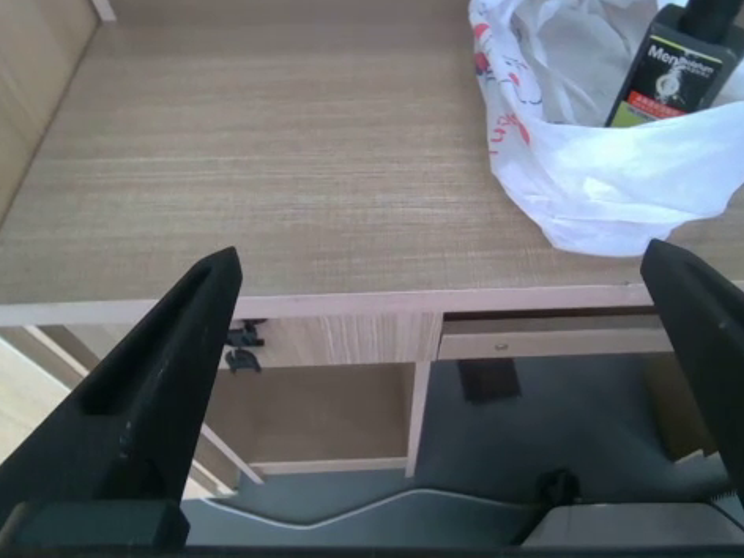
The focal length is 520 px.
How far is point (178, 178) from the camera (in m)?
0.39
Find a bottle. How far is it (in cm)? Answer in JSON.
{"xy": [694, 48], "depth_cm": 34.1}
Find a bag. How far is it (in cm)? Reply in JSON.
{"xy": [609, 185], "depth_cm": 30.8}
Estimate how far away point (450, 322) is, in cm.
43.8
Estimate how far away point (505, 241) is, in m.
0.37
